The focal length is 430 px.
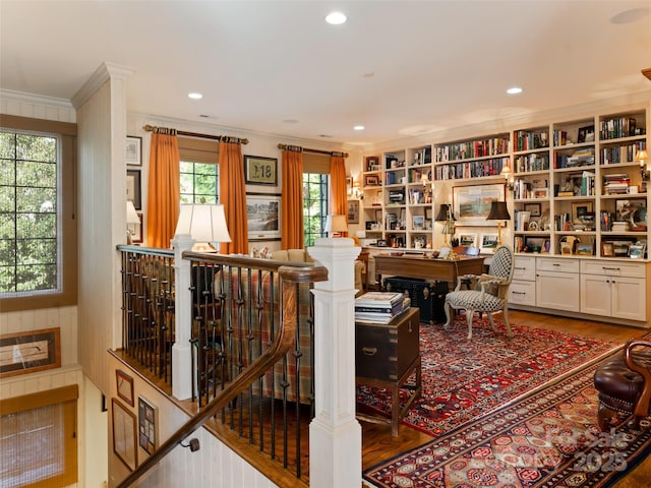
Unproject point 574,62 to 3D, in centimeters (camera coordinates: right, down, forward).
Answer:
(242, -177, 414)

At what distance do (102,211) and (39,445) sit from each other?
307 cm

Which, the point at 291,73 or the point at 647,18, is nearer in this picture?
the point at 647,18

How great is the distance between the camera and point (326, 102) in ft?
17.6

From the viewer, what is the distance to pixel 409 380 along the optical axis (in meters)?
3.38

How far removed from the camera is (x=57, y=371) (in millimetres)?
4883

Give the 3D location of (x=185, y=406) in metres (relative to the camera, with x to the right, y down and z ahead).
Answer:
(-0.91, 1.05, 2.75)

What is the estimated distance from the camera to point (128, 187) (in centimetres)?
567

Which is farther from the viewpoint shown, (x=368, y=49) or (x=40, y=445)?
(x=40, y=445)

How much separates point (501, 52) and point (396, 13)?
128 cm

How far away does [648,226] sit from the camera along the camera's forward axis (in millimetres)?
5164

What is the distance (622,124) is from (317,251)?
5500 millimetres

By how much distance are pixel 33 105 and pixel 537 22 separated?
522 centimetres

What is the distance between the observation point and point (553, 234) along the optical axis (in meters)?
5.97

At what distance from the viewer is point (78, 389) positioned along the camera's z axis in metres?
5.01

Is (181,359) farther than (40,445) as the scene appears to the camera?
No

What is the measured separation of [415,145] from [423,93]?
104 inches

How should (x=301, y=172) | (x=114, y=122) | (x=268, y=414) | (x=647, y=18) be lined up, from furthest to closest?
(x=301, y=172), (x=114, y=122), (x=647, y=18), (x=268, y=414)

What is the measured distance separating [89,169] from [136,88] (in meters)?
1.05

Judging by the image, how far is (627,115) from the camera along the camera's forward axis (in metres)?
5.45

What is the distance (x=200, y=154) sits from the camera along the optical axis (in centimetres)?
642

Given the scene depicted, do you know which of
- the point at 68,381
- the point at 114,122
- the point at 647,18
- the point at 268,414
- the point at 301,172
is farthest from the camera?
the point at 301,172

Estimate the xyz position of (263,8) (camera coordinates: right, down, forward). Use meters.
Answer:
(-0.44, -1.68, 3.04)
